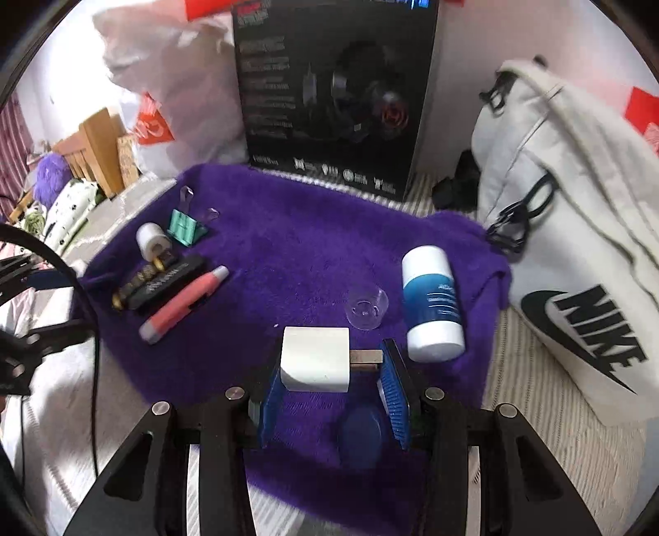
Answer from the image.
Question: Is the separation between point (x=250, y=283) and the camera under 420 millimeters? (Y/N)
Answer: Y

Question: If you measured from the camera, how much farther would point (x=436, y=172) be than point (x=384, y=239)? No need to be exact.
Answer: 99 millimeters

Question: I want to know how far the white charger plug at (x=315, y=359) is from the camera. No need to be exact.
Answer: 99 millimeters

